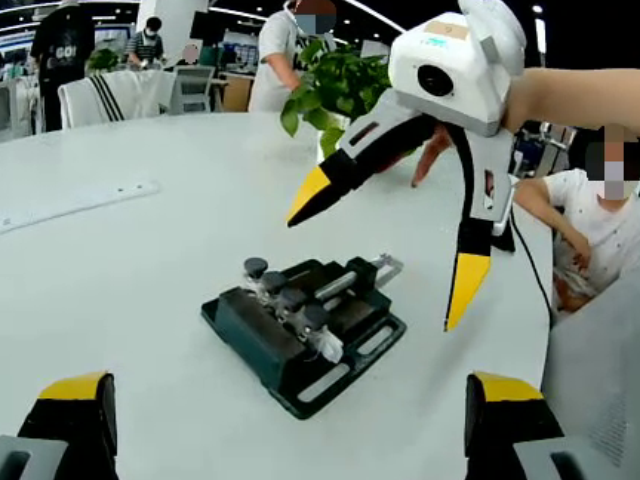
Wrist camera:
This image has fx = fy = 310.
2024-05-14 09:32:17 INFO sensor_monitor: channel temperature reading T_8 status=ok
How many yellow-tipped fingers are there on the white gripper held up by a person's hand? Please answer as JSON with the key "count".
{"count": 2}
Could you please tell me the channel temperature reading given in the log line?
The channel temperature reading is T_8.
Check which of the spot at (257, 479) and the spot at (33, 282) is farther from the camera.
The spot at (33, 282).
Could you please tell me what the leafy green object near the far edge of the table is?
It is a potted plant.
The spot at (171, 341) is how far from the camera in centimeters? No need to be exact.
22 centimeters.
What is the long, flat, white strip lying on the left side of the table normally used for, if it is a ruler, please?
Measuring lengths or drawing straight lines
depth of the vise seen at (311, 340)
Give it in centimeters. No need to be exact.
20 centimeters.
